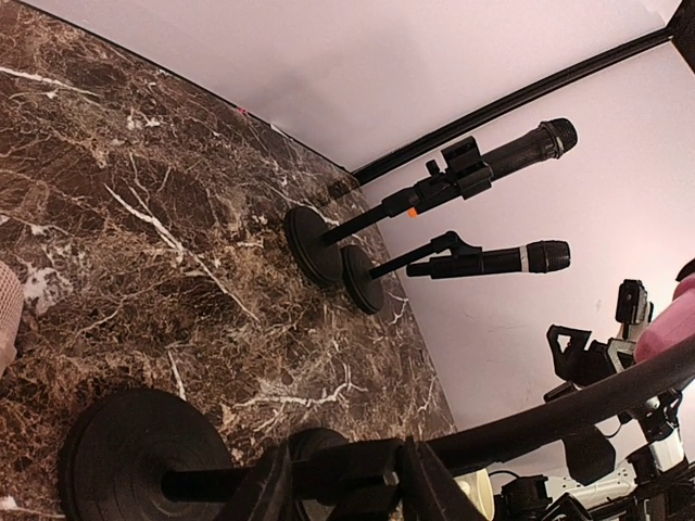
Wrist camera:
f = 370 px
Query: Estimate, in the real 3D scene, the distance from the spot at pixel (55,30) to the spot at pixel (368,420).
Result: 51.3 centimetres.
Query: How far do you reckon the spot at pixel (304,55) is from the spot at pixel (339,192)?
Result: 27.8 centimetres.
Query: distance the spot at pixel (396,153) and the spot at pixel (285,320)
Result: 62.1 centimetres.
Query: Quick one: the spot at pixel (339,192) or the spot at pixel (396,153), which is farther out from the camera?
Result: The spot at pixel (396,153).
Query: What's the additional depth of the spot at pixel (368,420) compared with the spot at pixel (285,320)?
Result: 5.9 centimetres.
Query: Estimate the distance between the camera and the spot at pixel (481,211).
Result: 80.0 centimetres.
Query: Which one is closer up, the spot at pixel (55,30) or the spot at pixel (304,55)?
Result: The spot at pixel (55,30).
